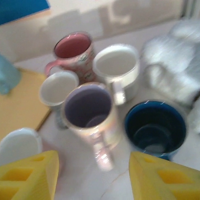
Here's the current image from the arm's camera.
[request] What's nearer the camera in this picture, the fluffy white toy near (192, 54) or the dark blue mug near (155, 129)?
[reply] the fluffy white toy
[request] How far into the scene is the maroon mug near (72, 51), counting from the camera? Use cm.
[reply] ~38.0 cm
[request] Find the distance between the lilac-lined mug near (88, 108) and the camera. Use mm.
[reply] ~329 mm
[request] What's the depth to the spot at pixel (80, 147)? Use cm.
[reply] ~34.3 cm
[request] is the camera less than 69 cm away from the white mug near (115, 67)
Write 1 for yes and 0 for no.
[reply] 1
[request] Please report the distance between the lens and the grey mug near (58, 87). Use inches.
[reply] ~12.9 in
